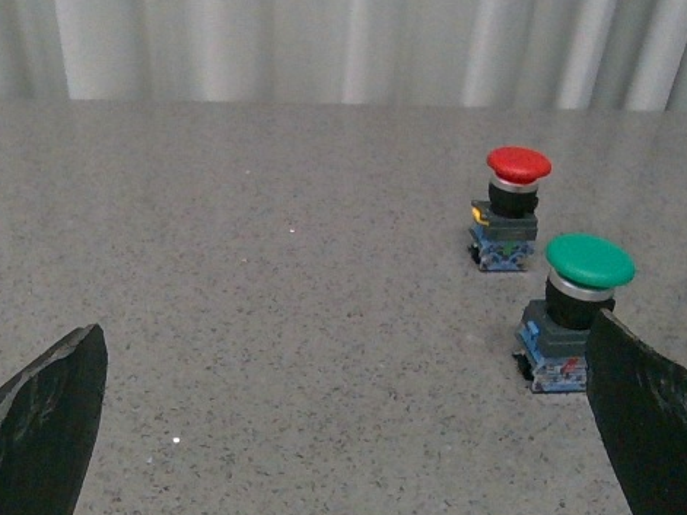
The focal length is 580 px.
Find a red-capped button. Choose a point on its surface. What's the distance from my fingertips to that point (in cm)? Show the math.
Where the fingertips would meet: pixel (341, 321), depth ≈ 10.2 cm
Red-capped button: pixel (518, 164), depth ≈ 35.2 cm
Forward = object depth - fingertip depth = 35.2 - 10.2 = 25.0 cm
Right of the fingertips ≈ 13.3 cm
Down from the fingertips ≈ -5.0 cm
Total distance = √(forward² + right² + down²) = √(25.0² + 13.3² + (-5.0)²) = 28.8 cm
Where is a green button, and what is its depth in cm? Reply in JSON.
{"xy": [585, 258], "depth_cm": 26.3}
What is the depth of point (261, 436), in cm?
26.6
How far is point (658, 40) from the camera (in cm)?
63.9
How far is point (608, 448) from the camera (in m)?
0.09
